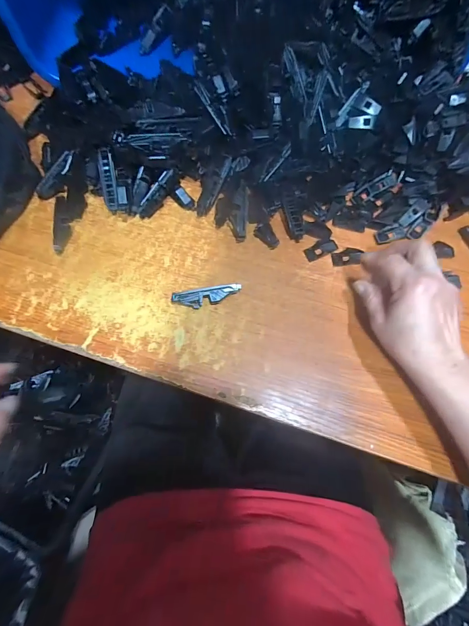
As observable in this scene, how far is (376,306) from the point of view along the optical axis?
314 millimetres

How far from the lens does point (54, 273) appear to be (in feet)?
1.254

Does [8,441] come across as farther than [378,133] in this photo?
Yes

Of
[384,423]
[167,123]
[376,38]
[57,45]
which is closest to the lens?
[384,423]

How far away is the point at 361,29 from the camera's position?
413mm

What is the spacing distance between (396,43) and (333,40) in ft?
0.351

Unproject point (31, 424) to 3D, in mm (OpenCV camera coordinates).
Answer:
(-423, 233, 641)

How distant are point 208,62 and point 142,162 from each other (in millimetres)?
150

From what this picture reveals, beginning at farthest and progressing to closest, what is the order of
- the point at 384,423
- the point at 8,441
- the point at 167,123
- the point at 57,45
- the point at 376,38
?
the point at 8,441, the point at 57,45, the point at 376,38, the point at 167,123, the point at 384,423

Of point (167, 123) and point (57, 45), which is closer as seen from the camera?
point (167, 123)

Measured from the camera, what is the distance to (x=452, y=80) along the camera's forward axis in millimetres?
400

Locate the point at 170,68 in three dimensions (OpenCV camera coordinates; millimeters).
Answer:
(-83, -317, 398)

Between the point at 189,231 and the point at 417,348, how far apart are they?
0.959 feet

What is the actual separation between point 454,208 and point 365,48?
0.249 metres

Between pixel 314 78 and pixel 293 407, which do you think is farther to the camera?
pixel 314 78

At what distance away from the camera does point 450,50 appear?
1.290ft

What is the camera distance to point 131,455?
1.435ft

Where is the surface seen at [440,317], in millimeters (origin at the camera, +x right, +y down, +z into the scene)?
(182, 4, 271)

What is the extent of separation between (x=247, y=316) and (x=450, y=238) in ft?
0.940

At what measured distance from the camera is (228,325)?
361 millimetres

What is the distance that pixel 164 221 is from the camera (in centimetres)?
40.7

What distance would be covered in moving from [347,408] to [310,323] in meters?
0.101

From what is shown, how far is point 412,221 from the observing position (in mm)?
402
